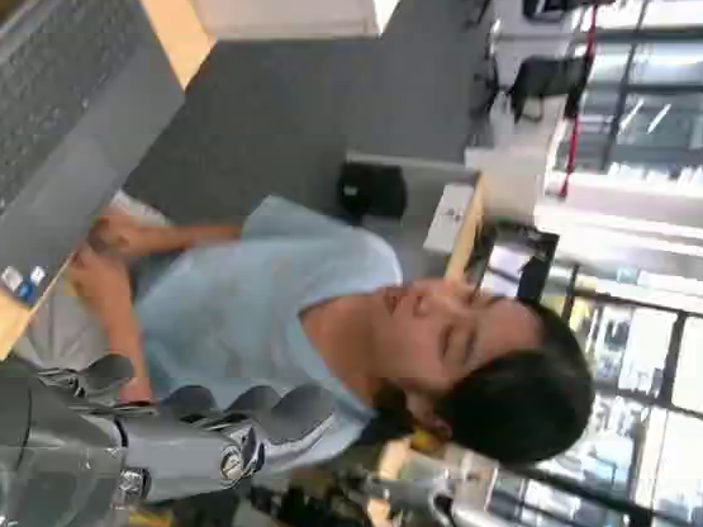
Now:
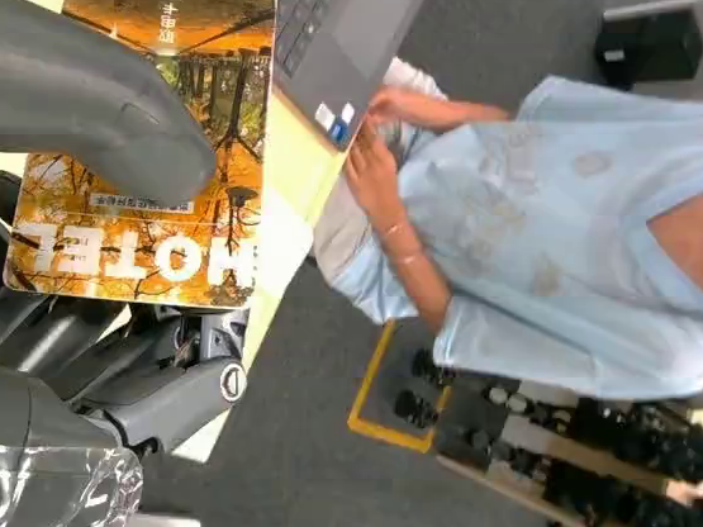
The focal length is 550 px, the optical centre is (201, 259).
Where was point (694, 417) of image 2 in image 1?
[367, 507]
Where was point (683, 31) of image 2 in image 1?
[393, 182]
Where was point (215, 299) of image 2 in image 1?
out of view
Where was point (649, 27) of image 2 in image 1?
[373, 174]
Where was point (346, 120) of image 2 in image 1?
[35, 281]
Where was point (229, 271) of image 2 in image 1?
out of view
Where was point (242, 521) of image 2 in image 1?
out of view
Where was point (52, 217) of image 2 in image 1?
out of view
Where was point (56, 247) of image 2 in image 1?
out of view
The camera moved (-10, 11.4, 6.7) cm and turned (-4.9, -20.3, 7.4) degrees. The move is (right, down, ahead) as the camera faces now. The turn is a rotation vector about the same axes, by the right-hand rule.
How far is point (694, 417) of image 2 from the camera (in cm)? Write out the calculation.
Match in image 1: (367, 507)
Lens distortion: too large to triangulate
Depth ≈ 139.1 cm
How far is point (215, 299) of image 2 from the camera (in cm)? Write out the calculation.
Match in image 1: out of view, so can't triangulate
Depth ≈ 11.9 cm
